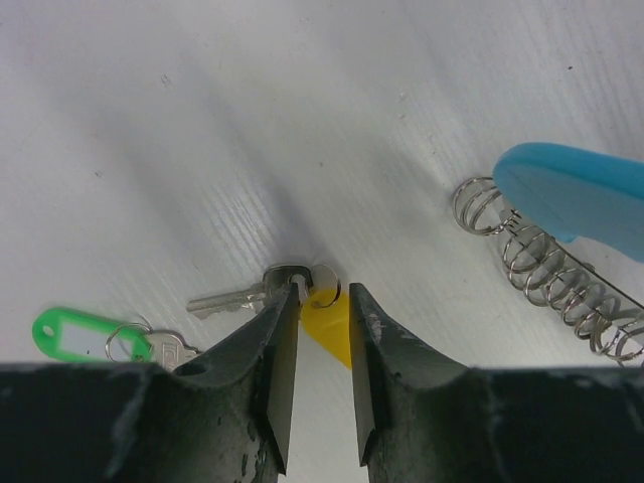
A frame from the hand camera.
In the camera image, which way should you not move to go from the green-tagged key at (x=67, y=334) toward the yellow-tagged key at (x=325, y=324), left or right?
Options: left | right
left
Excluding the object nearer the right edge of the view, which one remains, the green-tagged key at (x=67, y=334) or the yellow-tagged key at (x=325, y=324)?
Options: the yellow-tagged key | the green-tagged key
the green-tagged key
